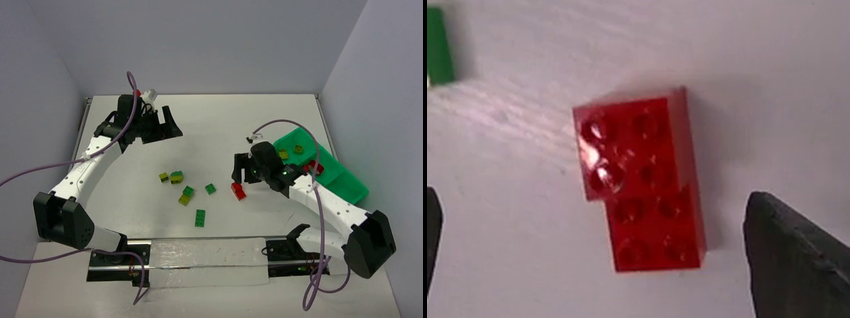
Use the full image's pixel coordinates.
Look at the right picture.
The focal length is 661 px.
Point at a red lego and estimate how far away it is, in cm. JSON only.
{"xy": [642, 180], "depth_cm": 21.0}
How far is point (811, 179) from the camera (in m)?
0.23
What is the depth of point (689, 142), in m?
0.24
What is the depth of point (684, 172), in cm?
21.9
